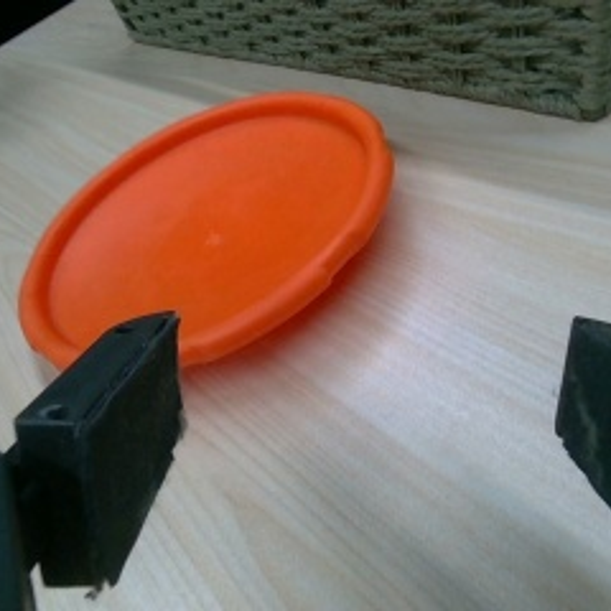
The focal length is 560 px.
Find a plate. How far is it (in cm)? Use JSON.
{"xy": [210, 230], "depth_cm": 22.2}
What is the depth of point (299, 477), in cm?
14.7
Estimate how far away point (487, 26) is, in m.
0.205
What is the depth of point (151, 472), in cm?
8.1
